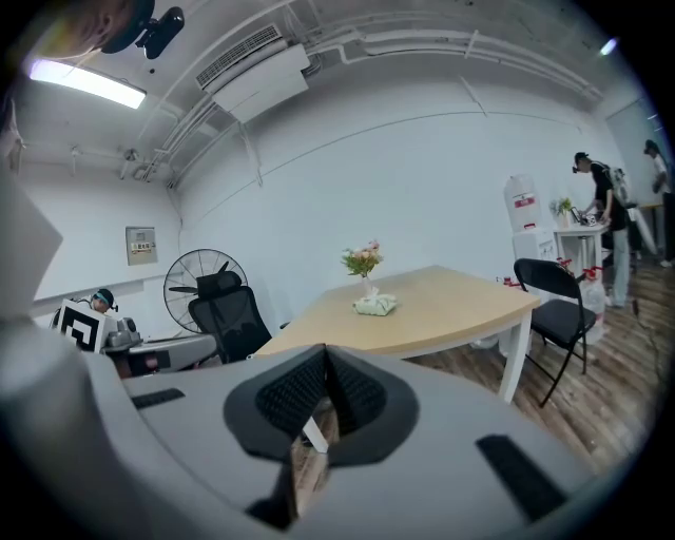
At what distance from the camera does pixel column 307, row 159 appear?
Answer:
55.9 inches
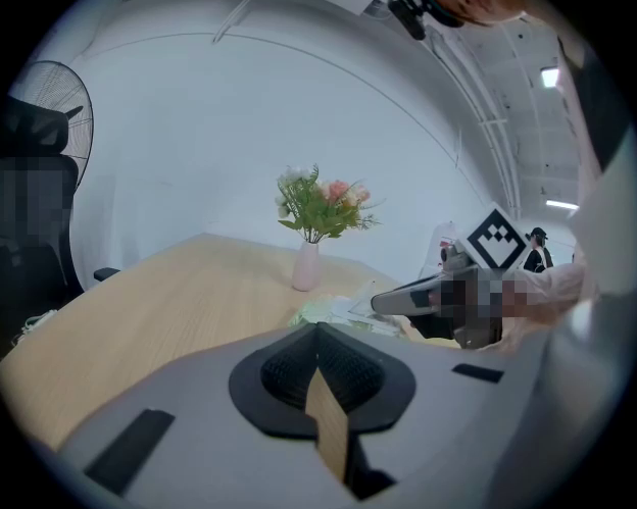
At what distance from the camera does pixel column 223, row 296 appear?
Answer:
10.2 inches
